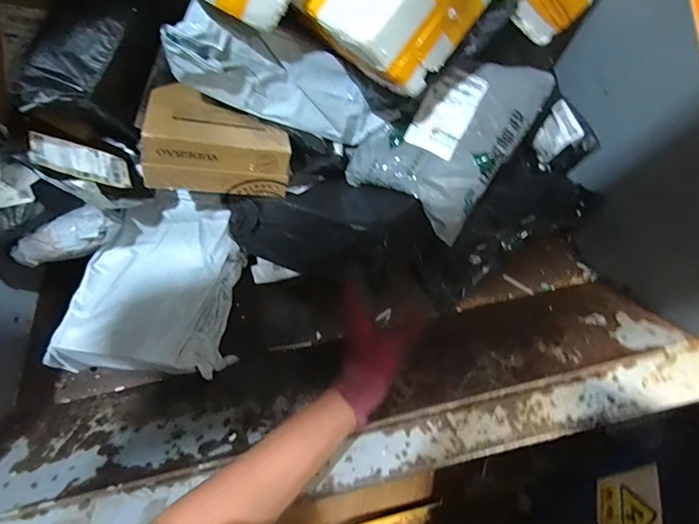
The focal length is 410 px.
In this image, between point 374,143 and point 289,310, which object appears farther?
point 289,310

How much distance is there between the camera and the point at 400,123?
2.060 ft

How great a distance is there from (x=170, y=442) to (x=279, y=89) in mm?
505

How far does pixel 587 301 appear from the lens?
67.7 centimetres

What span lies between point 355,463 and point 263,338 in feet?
0.906

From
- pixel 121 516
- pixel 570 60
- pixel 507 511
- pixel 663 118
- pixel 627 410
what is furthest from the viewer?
pixel 507 511

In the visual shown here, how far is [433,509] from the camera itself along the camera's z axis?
45.47 inches

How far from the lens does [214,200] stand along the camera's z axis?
70.2 cm

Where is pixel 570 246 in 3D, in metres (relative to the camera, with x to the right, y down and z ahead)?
(0.418, -0.030, 0.785)

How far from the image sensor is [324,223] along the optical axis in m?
0.607

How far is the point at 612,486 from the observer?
0.739 metres

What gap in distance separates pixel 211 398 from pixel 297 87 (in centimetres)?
46.8

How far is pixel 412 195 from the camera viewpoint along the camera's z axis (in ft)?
2.028

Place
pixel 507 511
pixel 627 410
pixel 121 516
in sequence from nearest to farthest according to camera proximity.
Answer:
pixel 121 516 < pixel 627 410 < pixel 507 511

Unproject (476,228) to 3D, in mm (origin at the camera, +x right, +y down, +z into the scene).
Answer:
(212, -56, 693)

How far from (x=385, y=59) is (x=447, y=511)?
118.1 cm

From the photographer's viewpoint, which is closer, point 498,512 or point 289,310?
point 289,310

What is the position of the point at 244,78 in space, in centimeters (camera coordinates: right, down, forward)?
(-14.4, -25.1, 56.7)

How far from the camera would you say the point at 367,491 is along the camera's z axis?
46.36 inches

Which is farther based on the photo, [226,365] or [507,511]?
[507,511]

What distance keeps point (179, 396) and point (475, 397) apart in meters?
0.418

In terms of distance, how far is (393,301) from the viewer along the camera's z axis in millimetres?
709

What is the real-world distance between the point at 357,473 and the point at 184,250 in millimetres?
425
